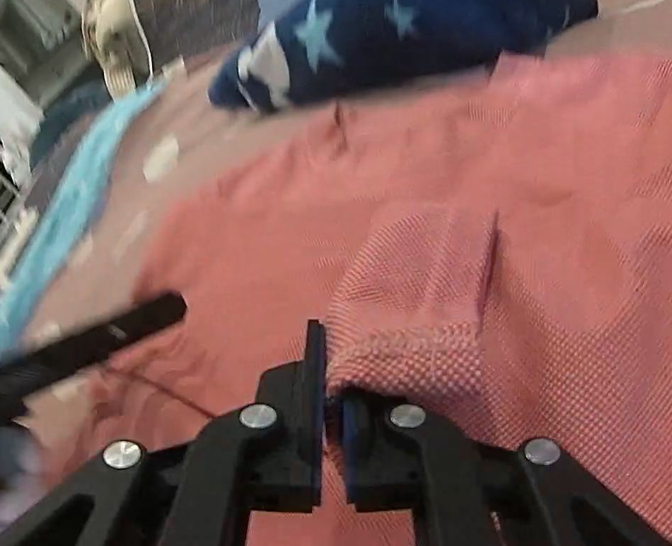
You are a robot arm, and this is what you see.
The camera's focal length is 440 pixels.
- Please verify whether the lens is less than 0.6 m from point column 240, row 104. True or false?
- True
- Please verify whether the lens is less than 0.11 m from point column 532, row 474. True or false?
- True
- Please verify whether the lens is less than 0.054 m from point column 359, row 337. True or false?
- False
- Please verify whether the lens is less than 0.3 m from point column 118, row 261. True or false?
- False
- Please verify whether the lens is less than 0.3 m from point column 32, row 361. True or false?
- True
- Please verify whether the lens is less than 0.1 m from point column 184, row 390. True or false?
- False
